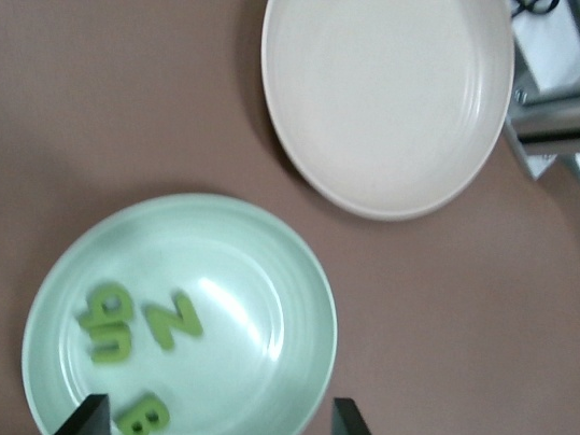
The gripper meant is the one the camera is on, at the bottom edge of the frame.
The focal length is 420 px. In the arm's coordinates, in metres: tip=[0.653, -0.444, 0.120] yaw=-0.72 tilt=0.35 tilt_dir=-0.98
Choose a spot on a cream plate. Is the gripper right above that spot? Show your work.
Cream plate: pixel (384, 97)
Where the gripper would land: (172, 329)
Offset right in the image ≈ 0.159 m
Offset up in the image ≈ 0.153 m
Image right, in the arm's axes = (cos(yaw), sin(yaw)) = (cos(-0.72), sin(-0.72)) = (0.752, -0.659)
Image up, in the arm's axes = (-sin(yaw), cos(yaw)) = (0.659, 0.752)
Move = offset right × image right + offset up × image up = 0.159 × (0.752, -0.659) + 0.153 × (0.659, 0.752) = (0.220, 0.010) m
Target = tip + move = (0.653, -0.444) + (0.220, 0.010) = (0.873, -0.434) m
Distance to move = √(0.220² + 0.010²) = 0.220 m
Lined up (within 0.02 m)? 0.220 ≥ 0.02, so no
